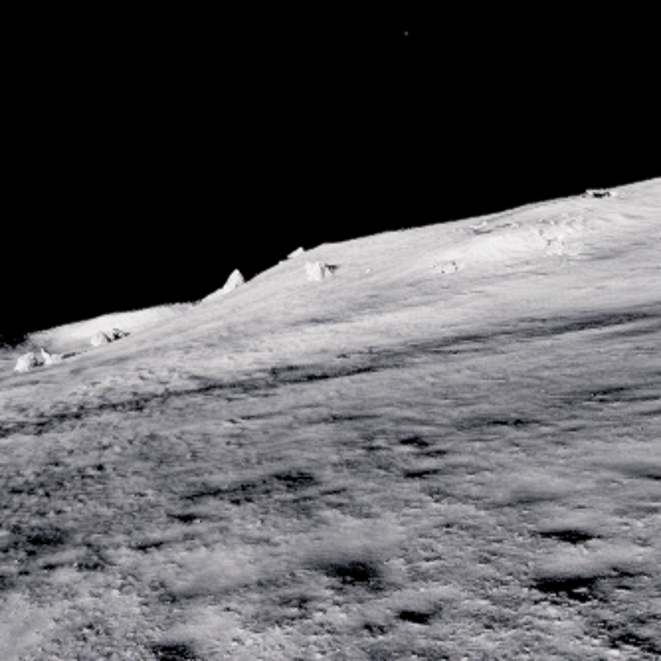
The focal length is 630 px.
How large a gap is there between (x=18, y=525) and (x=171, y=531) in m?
3.96

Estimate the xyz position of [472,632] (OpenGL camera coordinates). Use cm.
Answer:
(118, -251, -531)

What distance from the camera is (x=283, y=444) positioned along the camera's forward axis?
1383 centimetres

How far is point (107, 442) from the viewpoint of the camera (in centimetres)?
1895

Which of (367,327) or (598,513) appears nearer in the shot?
(598,513)

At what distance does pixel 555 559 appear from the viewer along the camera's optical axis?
6258 mm

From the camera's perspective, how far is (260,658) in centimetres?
559

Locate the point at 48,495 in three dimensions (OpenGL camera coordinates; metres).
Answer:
(-5.97, -3.50, -13.53)

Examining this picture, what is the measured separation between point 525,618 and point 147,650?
354 centimetres

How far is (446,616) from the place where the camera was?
5.64m

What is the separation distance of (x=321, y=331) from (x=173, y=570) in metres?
32.5

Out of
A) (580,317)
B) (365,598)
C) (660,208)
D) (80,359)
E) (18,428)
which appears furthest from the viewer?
(80,359)

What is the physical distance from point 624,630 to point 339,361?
23345 millimetres

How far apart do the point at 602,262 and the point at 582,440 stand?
34.6 metres

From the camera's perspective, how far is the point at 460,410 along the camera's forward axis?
13585 mm

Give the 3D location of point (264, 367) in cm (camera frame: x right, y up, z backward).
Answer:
(-331, -184, -3171)

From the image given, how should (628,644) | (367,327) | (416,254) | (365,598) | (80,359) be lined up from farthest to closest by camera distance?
(80,359) > (416,254) > (367,327) > (365,598) > (628,644)

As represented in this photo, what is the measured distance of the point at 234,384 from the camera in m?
27.3

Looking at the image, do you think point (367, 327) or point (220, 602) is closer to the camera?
point (220, 602)

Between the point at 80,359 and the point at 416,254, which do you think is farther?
the point at 80,359

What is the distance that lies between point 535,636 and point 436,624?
859mm

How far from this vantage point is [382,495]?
916 centimetres

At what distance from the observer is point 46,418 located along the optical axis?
29.2 metres
